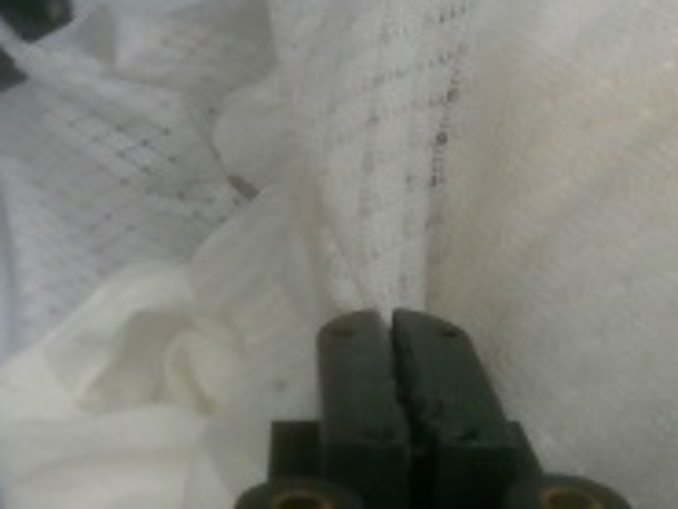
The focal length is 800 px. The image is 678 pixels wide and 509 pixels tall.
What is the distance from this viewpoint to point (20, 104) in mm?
247

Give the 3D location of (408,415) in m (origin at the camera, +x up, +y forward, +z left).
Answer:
(-0.018, 0.087, -0.008)

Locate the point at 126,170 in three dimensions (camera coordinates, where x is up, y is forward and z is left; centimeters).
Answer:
(2.6, 24.5, 6.5)

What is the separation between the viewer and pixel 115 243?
0.763 feet

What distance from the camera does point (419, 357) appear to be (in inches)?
3.75

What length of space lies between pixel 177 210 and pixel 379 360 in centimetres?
15.9

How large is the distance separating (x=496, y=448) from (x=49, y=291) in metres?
0.173

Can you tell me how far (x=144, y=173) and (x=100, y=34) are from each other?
5.2 centimetres

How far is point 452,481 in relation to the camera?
77 millimetres

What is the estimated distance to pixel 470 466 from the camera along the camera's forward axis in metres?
0.077

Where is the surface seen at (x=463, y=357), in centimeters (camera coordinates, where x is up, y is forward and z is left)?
(-1.2, 9.6, -1.5)

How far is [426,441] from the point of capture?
0.267 feet

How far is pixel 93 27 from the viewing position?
0.264 metres

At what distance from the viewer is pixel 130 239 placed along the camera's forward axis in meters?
0.235

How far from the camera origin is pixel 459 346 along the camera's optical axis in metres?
0.101
